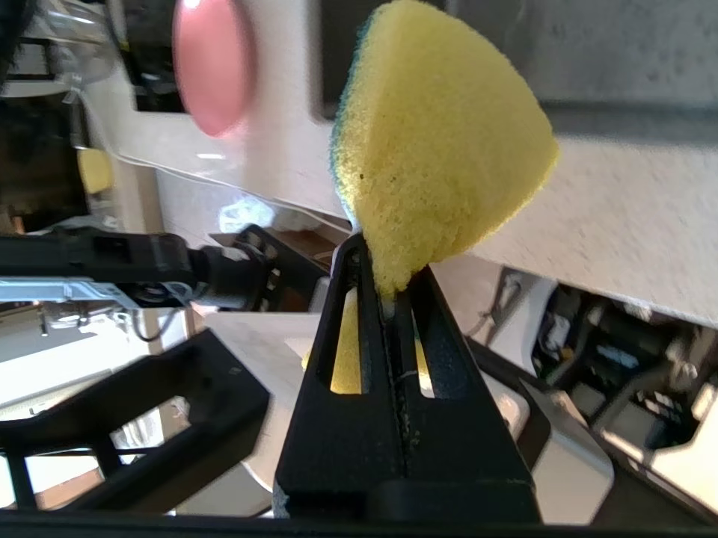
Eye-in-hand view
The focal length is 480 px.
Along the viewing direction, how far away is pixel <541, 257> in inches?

14.4

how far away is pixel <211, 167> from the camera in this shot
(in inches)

30.2

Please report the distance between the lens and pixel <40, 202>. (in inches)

50.0

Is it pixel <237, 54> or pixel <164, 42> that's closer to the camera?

pixel <237, 54>

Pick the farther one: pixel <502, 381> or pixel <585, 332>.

pixel <585, 332>

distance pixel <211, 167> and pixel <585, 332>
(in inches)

32.2

